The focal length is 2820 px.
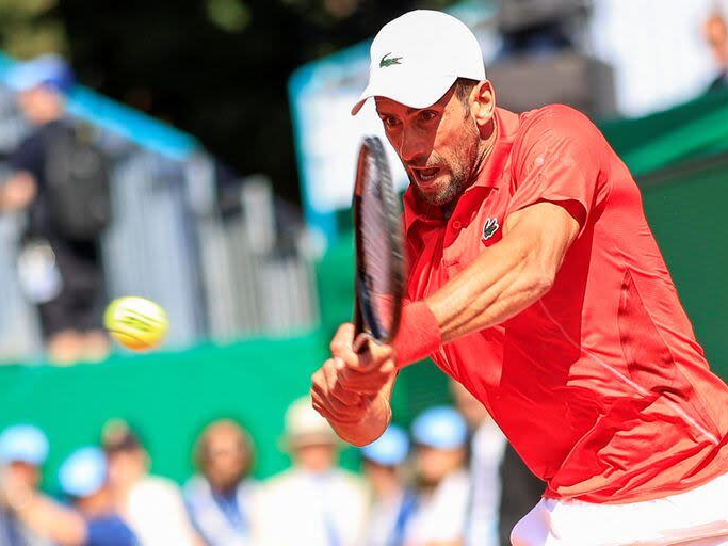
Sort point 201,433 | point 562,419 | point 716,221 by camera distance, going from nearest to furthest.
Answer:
1. point 562,419
2. point 716,221
3. point 201,433

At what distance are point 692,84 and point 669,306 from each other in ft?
39.2

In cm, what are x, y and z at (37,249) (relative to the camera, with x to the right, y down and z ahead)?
(-253, -19, 2189)

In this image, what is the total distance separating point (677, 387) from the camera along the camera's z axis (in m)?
7.35

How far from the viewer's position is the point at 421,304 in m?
6.23

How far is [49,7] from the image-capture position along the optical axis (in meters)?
36.0

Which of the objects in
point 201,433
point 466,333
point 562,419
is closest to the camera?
point 466,333

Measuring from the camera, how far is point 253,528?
17.7 metres

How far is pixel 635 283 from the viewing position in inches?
290

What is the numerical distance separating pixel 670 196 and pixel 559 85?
4772 mm

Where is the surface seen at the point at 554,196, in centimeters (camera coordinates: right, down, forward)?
(46, -18, 680)

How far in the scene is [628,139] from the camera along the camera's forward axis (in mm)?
14718

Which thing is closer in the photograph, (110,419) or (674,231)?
(674,231)

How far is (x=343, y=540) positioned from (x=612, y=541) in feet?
32.8

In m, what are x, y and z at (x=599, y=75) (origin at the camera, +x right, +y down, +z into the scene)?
(1.52, -1.28, 18.25)

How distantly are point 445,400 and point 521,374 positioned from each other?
10.0 metres

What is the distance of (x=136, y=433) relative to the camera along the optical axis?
767 inches

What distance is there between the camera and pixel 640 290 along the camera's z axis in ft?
24.2

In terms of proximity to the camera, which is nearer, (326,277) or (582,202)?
(582,202)

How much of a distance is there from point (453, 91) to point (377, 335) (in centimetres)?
135

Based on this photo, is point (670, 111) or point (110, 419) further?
point (110, 419)

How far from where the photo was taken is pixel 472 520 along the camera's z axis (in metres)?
15.4

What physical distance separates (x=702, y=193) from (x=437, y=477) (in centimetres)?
373
